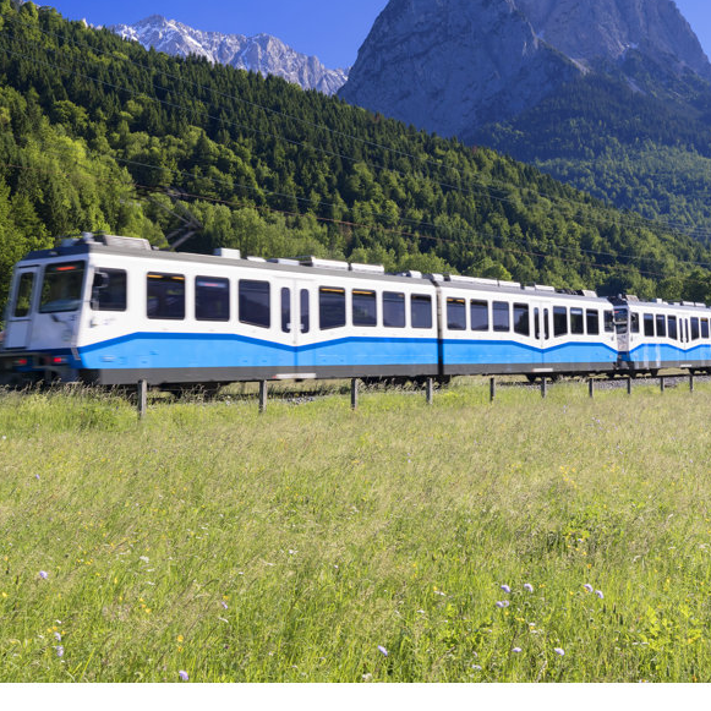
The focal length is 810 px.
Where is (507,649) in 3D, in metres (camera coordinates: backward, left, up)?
(-4.63, -0.84, -1.59)

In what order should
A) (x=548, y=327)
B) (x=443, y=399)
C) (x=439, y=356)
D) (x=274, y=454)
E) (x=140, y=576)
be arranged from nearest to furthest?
1. (x=140, y=576)
2. (x=274, y=454)
3. (x=443, y=399)
4. (x=439, y=356)
5. (x=548, y=327)

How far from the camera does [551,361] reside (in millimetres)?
30234

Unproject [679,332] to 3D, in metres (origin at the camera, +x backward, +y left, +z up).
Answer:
(-39.20, -16.11, 1.08)

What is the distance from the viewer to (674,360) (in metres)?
38.3

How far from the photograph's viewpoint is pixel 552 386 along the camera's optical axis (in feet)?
87.1

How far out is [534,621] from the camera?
16.3ft

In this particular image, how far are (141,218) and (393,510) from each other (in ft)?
231

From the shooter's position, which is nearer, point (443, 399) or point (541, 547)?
point (541, 547)

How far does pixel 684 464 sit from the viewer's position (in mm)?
10557

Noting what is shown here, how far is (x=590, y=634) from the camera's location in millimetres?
4705

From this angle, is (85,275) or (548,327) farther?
(548,327)

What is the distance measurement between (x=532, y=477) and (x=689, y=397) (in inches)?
664

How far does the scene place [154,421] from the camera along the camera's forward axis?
14.7 metres

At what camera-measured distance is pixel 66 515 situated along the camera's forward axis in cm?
751

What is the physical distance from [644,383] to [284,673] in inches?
1161

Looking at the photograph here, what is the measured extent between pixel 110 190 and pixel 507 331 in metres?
54.5

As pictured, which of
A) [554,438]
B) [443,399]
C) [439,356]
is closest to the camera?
[554,438]

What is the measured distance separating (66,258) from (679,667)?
1540 cm

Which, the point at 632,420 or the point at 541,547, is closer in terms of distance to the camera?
the point at 541,547

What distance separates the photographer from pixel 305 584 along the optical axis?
5.59 metres

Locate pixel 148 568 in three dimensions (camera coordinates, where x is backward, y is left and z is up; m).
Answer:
(-5.92, 1.37, -1.41)

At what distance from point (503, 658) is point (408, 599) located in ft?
3.40
